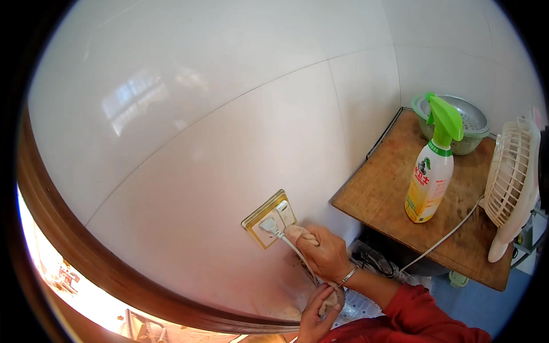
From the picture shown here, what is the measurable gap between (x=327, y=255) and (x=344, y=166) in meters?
0.212

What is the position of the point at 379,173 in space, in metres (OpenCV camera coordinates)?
(0.240, 0.006, 0.406)

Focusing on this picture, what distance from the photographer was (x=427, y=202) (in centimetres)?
22.6

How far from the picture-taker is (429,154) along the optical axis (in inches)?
7.83

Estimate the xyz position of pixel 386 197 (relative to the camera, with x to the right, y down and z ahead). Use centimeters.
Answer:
(22.7, 5.9, 34.5)

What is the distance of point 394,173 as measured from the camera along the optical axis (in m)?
0.390

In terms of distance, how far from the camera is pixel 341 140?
361 mm

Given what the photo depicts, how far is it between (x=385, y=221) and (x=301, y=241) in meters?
0.174

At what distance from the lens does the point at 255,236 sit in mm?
258

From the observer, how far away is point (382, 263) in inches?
20.79

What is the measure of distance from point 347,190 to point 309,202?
10.4 cm

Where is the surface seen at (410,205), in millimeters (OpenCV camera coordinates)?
(244, 68, 275)

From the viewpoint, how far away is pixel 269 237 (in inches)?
10.83

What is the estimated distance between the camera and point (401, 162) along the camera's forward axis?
409 millimetres

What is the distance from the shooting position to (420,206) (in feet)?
0.789

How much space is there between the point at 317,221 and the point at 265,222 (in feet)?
0.547
